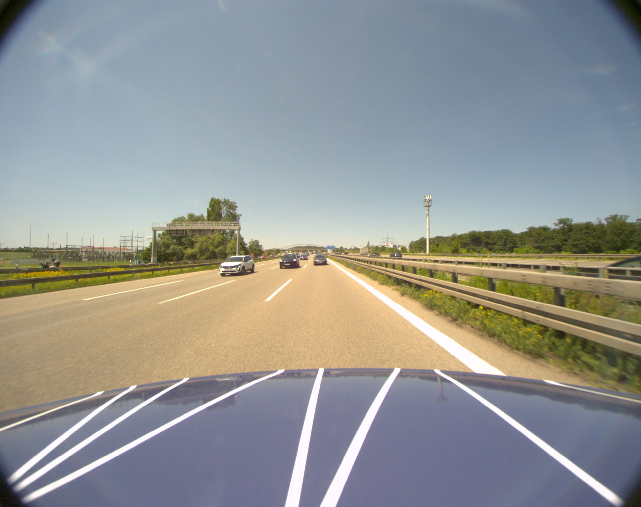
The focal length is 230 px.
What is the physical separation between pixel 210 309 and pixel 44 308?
6.66 m

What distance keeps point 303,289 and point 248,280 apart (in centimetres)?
641

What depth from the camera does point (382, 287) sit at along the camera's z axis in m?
10.3

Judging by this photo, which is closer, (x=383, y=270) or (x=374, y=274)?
(x=383, y=270)

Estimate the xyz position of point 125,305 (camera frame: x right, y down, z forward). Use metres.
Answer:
(-7.22, 1.83, 8.27)

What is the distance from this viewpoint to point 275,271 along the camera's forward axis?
22.2 metres

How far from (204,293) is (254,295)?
2683 millimetres

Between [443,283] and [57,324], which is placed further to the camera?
[443,283]

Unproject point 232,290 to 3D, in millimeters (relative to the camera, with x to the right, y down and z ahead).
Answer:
(-4321, 1678, 10894)

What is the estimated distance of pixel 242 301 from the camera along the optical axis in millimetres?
8407

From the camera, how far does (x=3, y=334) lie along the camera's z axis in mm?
5408

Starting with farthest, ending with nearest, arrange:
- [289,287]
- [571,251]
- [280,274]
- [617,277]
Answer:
[571,251]
[280,274]
[289,287]
[617,277]

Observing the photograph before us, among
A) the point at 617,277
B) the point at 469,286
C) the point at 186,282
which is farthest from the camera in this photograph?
the point at 186,282

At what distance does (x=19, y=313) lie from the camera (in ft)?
25.2

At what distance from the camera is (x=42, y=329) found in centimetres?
568

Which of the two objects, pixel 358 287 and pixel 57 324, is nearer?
pixel 57 324

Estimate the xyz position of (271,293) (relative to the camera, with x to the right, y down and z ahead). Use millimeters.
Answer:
(-2193, 1635, 9868)

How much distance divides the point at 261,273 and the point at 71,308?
1275 cm

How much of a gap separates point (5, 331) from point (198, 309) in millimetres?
4322

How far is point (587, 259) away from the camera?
22.9m

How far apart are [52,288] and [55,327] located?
10321 millimetres

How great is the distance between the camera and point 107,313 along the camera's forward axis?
23.5 ft

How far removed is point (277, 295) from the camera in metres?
9.27
